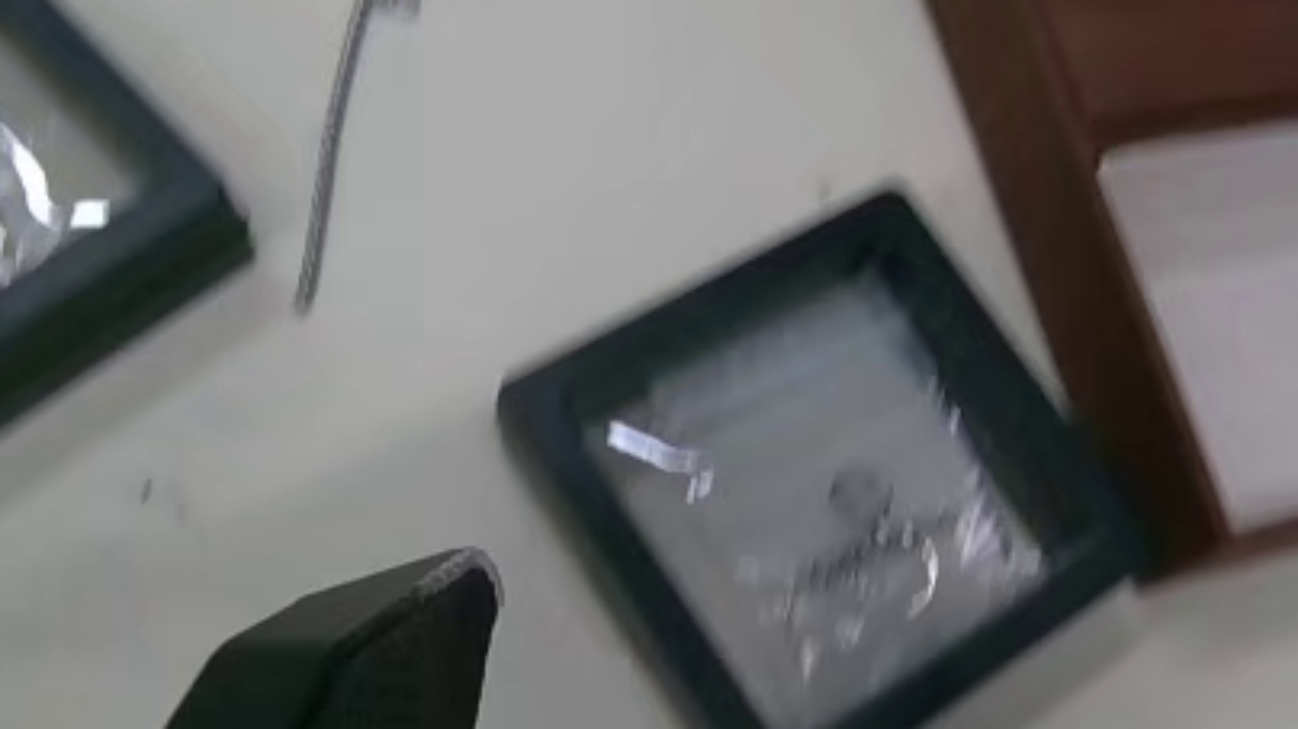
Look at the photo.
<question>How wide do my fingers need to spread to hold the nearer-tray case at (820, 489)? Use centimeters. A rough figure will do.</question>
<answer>It measures about 7 cm.</answer>
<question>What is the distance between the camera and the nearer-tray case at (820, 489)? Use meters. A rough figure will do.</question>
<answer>Roughly 0.18 m.</answer>
